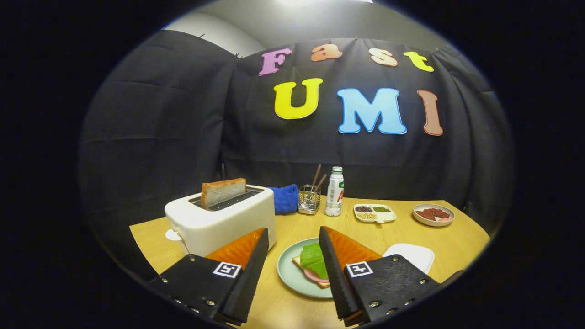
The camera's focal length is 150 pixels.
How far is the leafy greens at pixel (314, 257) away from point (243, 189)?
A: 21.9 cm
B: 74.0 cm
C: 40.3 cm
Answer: A
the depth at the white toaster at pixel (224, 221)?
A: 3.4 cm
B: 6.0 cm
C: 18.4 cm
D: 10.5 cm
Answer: C
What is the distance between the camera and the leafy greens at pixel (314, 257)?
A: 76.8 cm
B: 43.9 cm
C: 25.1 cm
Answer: C
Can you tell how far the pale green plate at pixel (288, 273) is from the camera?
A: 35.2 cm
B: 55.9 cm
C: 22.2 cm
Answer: C
